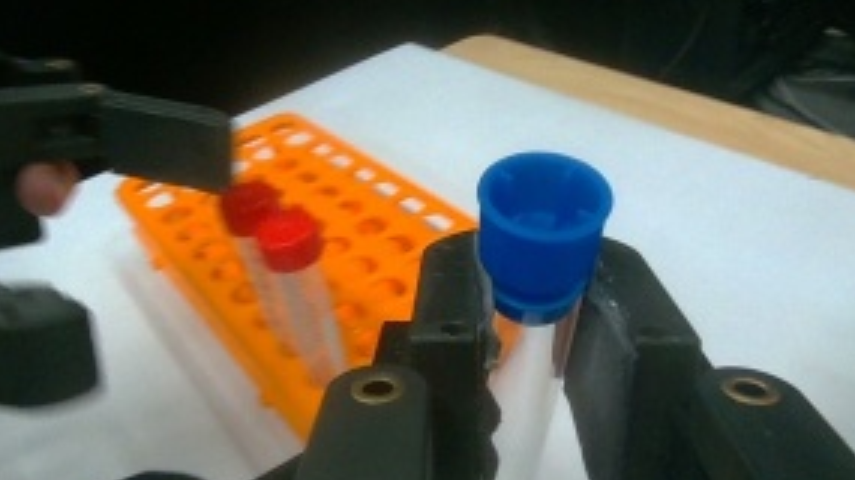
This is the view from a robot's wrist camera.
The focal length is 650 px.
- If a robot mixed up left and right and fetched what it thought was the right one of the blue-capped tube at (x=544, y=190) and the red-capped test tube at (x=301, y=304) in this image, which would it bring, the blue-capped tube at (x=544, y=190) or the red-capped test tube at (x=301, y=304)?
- the red-capped test tube
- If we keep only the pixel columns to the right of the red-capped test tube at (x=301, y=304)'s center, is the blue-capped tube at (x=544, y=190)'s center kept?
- yes
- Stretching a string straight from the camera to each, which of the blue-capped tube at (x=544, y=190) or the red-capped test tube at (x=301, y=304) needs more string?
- the red-capped test tube
